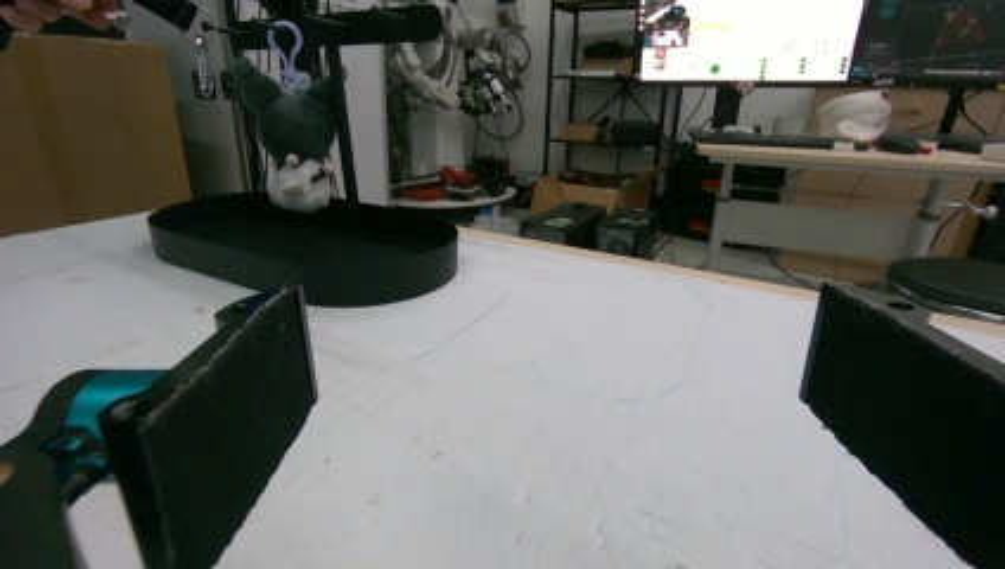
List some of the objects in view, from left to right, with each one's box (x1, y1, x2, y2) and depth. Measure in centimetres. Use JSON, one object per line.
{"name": "white desk", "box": [0, 216, 962, 569], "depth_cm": 24.6}
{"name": "brown cardboard box", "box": [0, 36, 190, 235], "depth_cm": 168.5}
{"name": "black plush keychain", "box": [232, 57, 337, 213], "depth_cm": 43.4}
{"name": "white desk", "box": [391, 187, 517, 211], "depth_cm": 301.4}
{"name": "black storage case", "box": [519, 204, 607, 249], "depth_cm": 166.8}
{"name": "brown cardboard box", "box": [531, 166, 666, 213], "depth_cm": 261.8}
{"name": "brown cardboard box", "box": [559, 123, 604, 142], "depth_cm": 309.7}
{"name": "brown cardboard box", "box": [581, 57, 633, 78], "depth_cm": 291.3}
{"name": "black storage case", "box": [597, 209, 657, 258], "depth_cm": 171.6}
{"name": "computer monitor", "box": [635, 0, 865, 85], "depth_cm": 154.8}
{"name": "black keyboard", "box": [690, 128, 870, 149], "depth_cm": 144.8}
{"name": "white desk", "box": [697, 145, 1005, 270], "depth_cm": 166.5}
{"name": "white helmet", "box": [818, 90, 891, 142], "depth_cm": 143.6}
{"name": "computer monitor", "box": [849, 0, 1005, 90], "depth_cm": 135.0}
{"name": "black stool", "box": [886, 258, 1005, 322], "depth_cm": 92.9}
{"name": "black keyboard", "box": [891, 130, 1005, 154], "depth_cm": 128.6}

